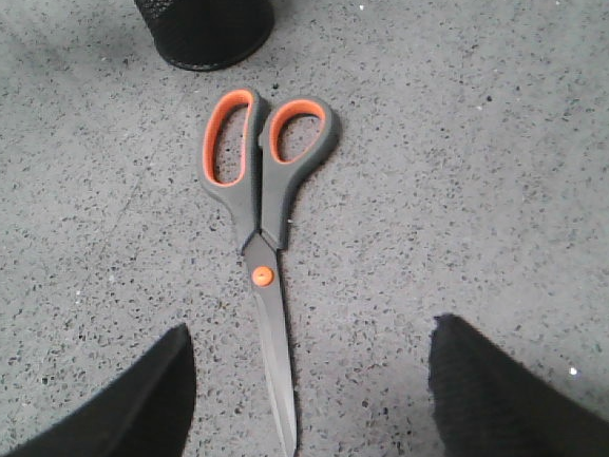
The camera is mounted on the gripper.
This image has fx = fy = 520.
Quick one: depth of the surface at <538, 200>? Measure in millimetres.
251 millimetres
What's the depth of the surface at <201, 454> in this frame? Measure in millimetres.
223 millimetres
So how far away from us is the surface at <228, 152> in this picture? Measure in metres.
0.298 metres
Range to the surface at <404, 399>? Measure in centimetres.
21.8 centimetres
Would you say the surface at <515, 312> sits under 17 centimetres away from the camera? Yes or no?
No
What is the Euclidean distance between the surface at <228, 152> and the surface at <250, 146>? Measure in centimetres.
2.1 centimetres
